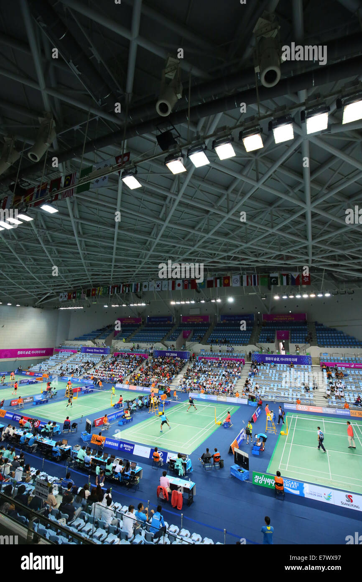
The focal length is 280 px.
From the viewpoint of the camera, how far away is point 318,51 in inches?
270

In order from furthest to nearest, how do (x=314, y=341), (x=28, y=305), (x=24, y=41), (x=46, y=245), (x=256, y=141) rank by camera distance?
1. (x=28, y=305)
2. (x=314, y=341)
3. (x=46, y=245)
4. (x=24, y=41)
5. (x=256, y=141)

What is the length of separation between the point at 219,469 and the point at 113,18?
1850cm

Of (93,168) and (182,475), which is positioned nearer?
(93,168)

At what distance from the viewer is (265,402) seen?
96.5ft

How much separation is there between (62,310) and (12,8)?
66.3 m

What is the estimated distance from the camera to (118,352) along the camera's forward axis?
169 ft

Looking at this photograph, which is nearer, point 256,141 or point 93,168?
point 256,141

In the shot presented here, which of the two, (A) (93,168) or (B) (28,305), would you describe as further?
(B) (28,305)

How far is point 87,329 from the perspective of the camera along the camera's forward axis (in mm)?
68312

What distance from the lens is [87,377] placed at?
43.2 metres

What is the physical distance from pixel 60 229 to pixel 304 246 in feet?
68.5

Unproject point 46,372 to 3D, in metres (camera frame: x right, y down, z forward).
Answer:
(-24.88, 15.00, 50.88)

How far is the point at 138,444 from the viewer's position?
16.6 m

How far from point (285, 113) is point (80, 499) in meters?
13.1

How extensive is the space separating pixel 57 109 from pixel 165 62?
4785 millimetres

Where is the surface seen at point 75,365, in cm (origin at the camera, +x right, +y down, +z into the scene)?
(-1972, 1386, 5150)

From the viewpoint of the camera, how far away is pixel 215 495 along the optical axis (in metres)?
11.9

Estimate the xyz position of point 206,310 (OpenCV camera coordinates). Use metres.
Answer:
(5.09, 3.93, 54.62)

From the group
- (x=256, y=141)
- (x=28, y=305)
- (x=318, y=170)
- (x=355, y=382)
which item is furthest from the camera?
(x=28, y=305)

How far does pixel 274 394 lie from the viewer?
100 ft

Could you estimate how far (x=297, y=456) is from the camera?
15852mm

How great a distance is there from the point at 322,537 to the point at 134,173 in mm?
13494
